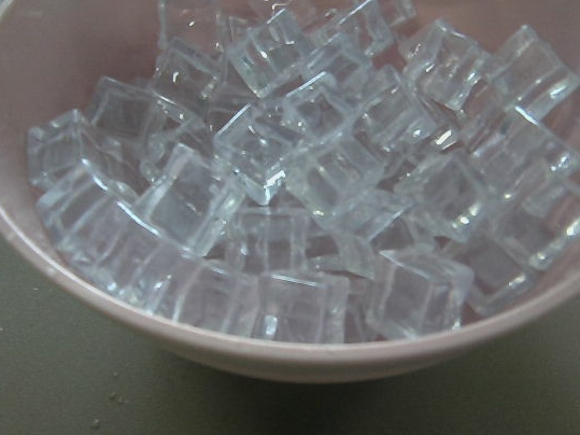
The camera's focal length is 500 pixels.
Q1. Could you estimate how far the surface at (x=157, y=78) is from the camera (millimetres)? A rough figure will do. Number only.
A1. 193

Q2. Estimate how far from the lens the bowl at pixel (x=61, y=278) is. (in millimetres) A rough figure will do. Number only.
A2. 102

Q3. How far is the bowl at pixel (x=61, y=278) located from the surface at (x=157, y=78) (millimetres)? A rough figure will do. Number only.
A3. 112

